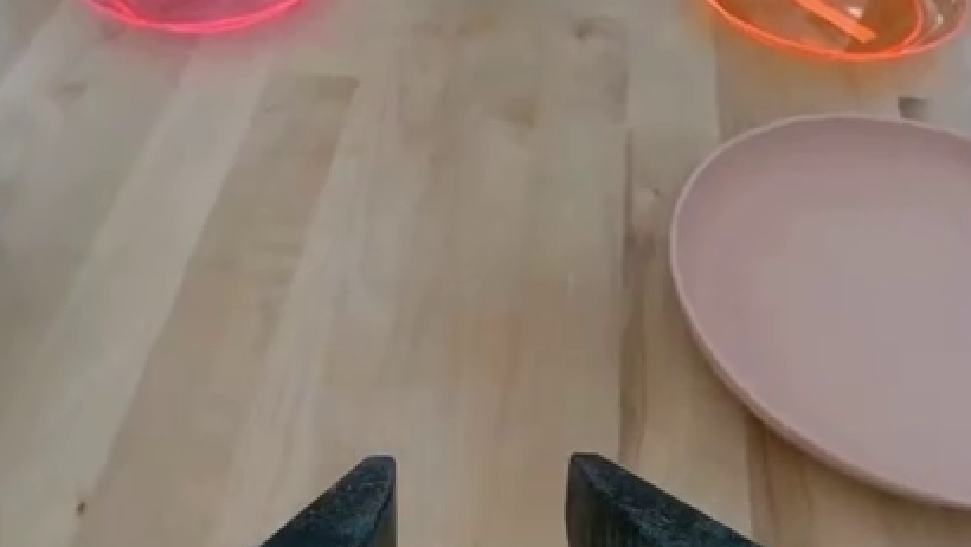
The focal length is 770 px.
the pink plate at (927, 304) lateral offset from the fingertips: right: 0.201 m
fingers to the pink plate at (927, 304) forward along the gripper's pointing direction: 0.209 m
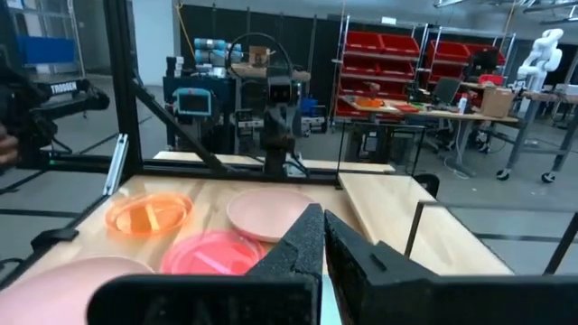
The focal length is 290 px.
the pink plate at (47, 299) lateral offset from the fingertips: left: 0.319 m
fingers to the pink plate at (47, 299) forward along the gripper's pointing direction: 0.189 m
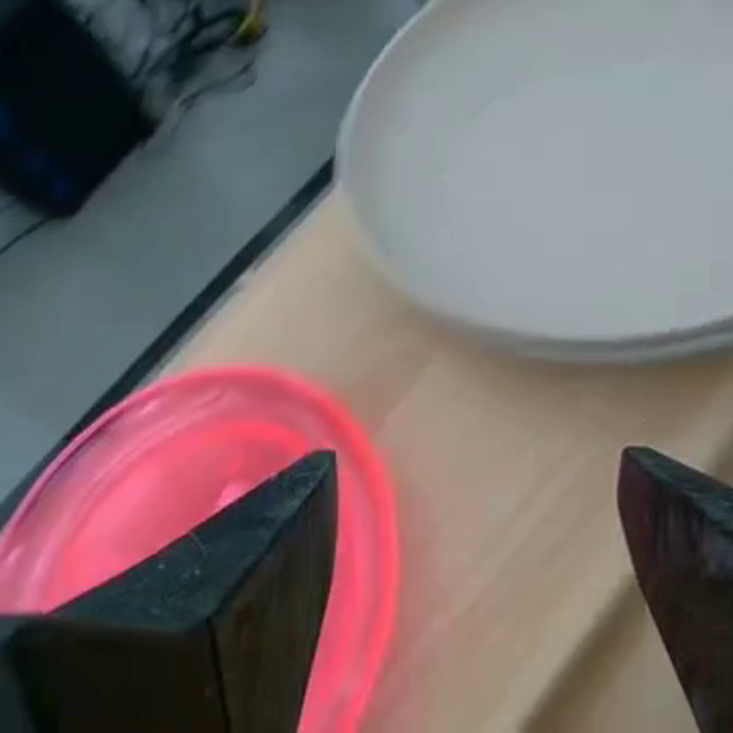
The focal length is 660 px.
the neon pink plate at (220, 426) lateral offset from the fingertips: left: 0.083 m
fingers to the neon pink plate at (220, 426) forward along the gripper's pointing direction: 0.121 m
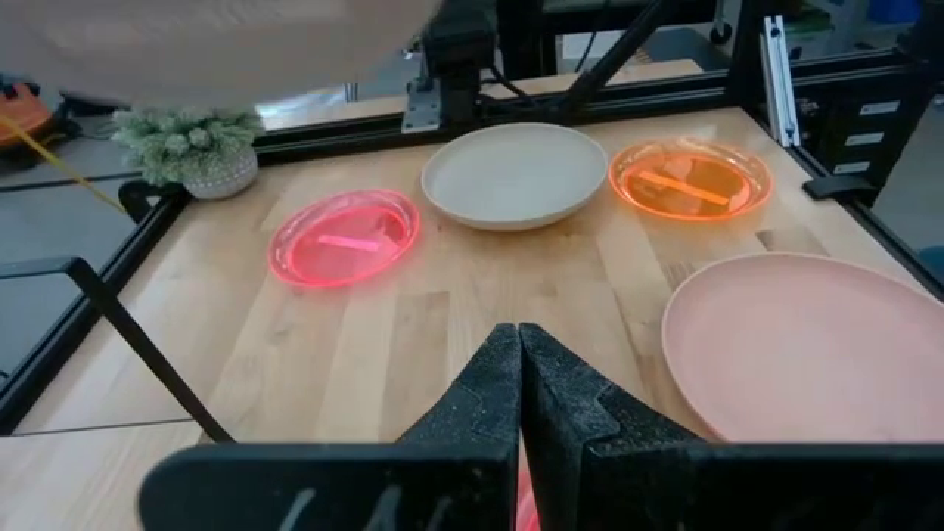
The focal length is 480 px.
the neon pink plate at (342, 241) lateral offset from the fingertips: left: 0.148 m
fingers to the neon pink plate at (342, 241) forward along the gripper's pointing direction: 0.377 m
